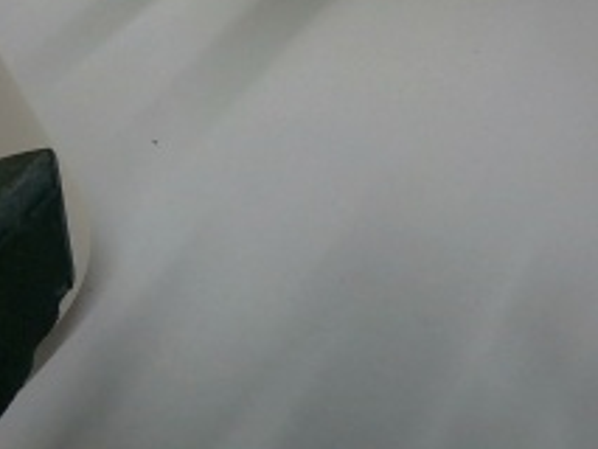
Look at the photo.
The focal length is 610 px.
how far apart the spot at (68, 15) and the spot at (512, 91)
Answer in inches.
about 7.4 inches
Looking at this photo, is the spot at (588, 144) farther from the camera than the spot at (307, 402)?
yes
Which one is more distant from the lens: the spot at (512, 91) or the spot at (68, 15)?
the spot at (68, 15)
